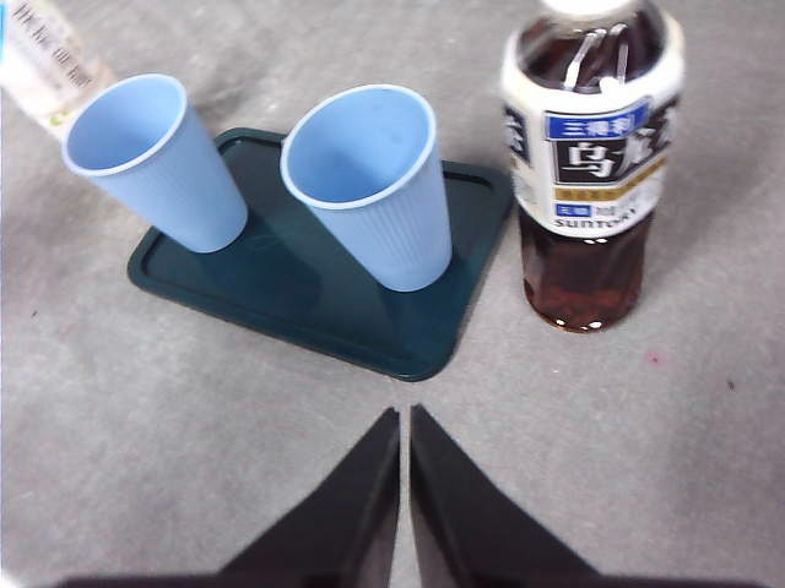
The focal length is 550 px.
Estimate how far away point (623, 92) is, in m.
0.18
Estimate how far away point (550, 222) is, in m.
0.24
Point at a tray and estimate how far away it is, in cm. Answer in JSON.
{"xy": [285, 282], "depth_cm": 38.9}
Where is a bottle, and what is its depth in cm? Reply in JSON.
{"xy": [593, 74], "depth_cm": 17.9}
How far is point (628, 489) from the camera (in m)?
0.28
